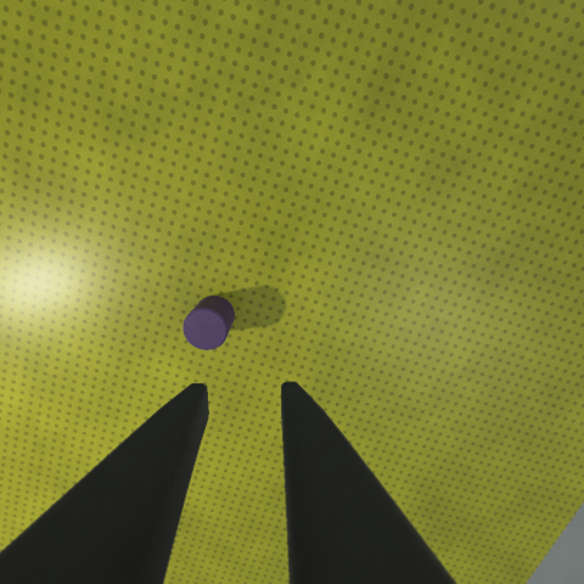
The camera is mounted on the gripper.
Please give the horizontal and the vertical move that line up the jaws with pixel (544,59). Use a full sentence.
To center pixel (544,59) on the tool axis, the gripper moves 8.3 in to the right and 6.6 in up.
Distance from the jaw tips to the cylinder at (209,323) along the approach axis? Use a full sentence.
Only counting the approach direction, the cylinder at (209,323) is forward of the fingertip plane by 5.4 in.
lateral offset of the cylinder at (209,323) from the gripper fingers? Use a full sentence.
The left/right displacement of the cylinder at (209,323) relative to the tool tip is 1.5 in to the left.
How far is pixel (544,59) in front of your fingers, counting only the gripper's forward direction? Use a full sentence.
The along-axis distance from the fingertips to pixel (544,59) works out to 6.6 in.
